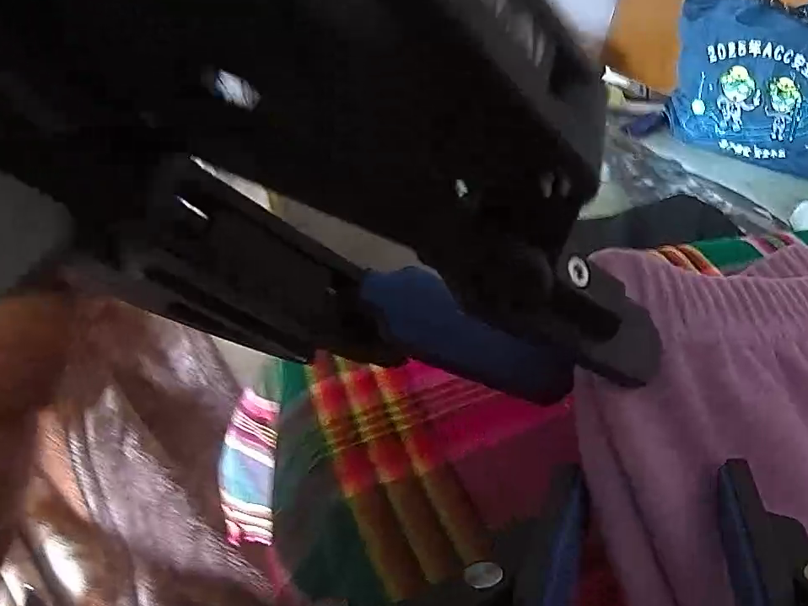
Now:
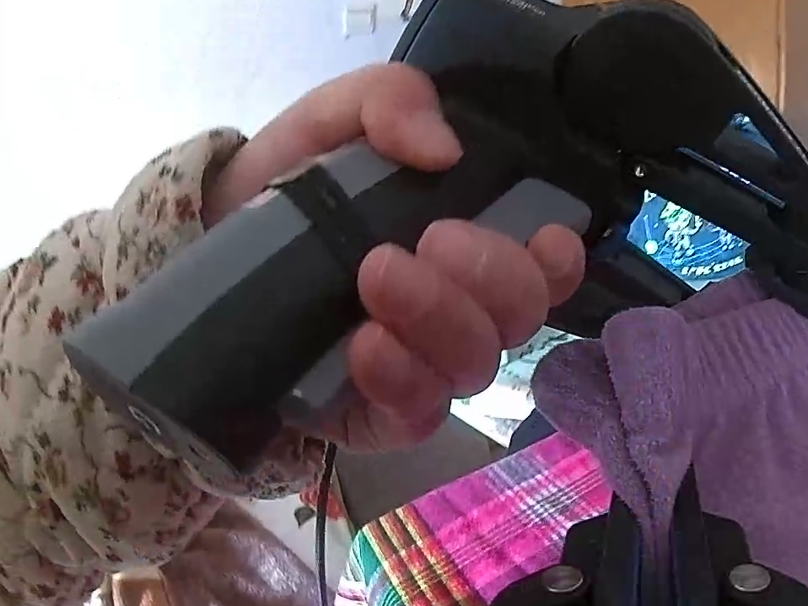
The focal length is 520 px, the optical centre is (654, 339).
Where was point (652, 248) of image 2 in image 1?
[698, 108]
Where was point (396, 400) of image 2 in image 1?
moved
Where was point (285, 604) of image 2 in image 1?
[190, 399]
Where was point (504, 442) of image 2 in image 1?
hidden
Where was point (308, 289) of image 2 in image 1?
moved
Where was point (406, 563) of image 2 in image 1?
[352, 390]
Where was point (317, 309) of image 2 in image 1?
moved
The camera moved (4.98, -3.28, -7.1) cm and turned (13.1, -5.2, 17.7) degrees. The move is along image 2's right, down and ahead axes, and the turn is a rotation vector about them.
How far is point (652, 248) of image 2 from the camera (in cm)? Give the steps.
Match in image 1: (698, 108)
Lens distortion: too large to triangulate
Depth by eye ≈ 78.4 cm
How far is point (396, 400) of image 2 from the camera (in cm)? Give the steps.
Match in image 1: it moved, so can't triangulate
Depth by eye ≈ 7.9 cm
